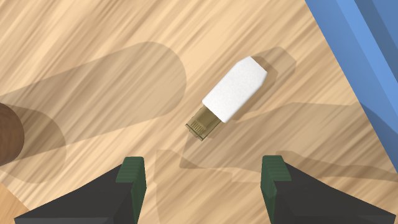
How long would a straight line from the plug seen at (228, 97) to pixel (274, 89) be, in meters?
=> About 0.026 meters
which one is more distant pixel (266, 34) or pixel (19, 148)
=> Pixel (19, 148)
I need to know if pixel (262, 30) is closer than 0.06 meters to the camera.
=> No
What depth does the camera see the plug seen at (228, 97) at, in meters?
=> About 0.149 meters
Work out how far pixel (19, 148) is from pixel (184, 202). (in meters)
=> About 0.099 meters
